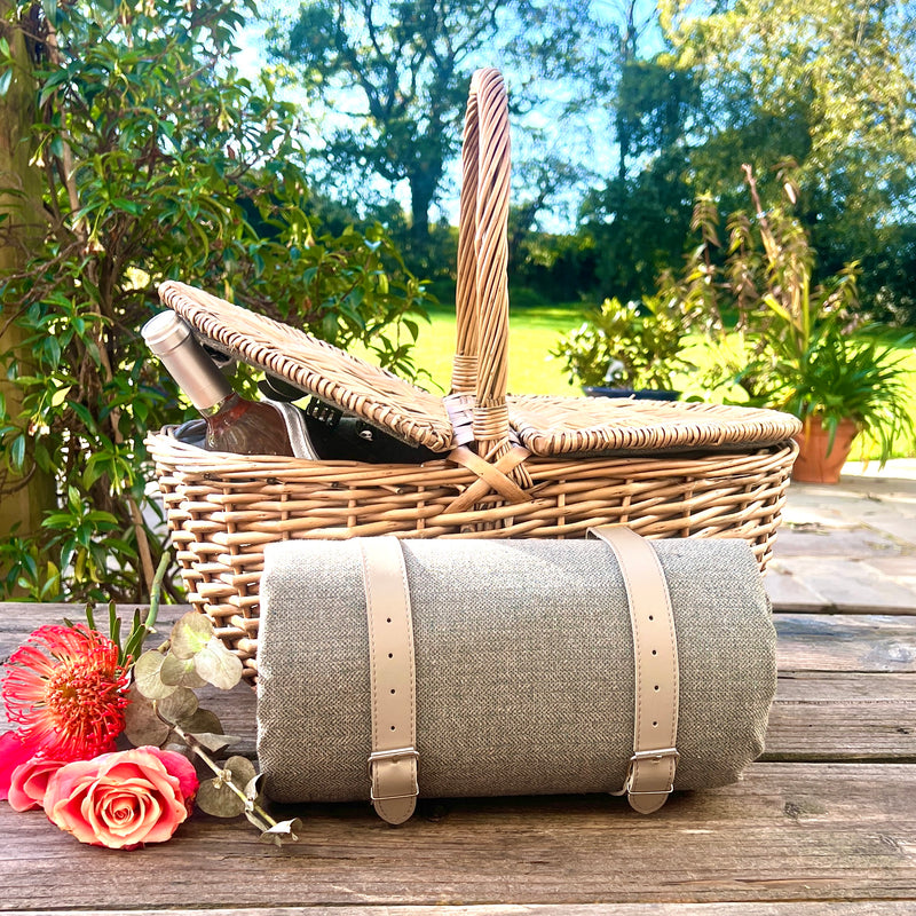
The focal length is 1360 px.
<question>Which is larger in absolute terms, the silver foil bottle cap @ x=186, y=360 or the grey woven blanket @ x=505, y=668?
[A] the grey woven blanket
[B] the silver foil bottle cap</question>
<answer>A</answer>
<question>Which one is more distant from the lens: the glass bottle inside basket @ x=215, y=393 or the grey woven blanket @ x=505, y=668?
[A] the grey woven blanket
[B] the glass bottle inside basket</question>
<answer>B</answer>
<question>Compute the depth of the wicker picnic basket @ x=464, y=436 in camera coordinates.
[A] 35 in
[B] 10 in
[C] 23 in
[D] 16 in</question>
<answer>A</answer>
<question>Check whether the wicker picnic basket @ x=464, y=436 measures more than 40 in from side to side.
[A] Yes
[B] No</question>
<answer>B</answer>
